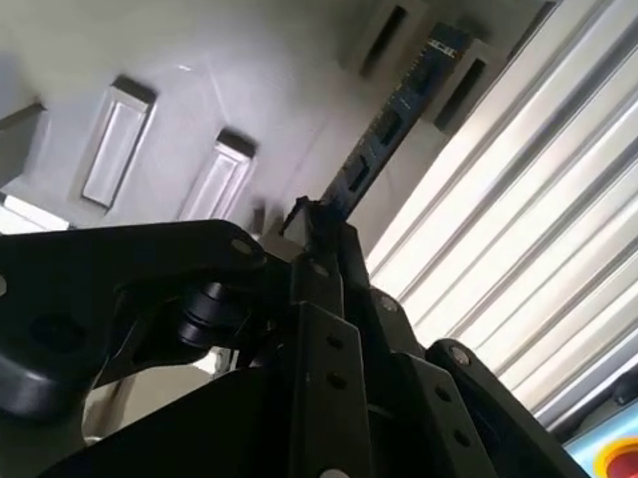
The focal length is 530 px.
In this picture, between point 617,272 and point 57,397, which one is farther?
point 617,272

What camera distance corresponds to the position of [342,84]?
0.222 m

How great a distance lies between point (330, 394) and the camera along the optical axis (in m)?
0.078

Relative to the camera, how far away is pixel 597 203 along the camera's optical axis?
0.847 feet

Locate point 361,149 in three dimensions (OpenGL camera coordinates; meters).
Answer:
(0.013, 0.027, -0.161)

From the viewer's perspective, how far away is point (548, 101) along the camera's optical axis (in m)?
0.236

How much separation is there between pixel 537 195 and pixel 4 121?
0.767 ft

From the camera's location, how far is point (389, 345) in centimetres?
10.6

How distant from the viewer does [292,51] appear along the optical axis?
0.709 feet

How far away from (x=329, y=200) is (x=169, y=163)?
3.93 inches

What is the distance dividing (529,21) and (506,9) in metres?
0.011

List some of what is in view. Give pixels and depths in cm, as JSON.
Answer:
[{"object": "table slats", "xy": [572, 209], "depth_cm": 26.0}]

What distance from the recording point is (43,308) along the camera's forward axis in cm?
7.2

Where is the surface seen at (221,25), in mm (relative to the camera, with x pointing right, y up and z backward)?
(-39, 84, -211)

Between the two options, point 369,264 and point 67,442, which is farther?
point 369,264

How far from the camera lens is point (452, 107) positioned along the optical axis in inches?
8.20

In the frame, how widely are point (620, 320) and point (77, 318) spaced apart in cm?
29.6

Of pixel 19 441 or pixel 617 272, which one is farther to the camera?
pixel 617 272
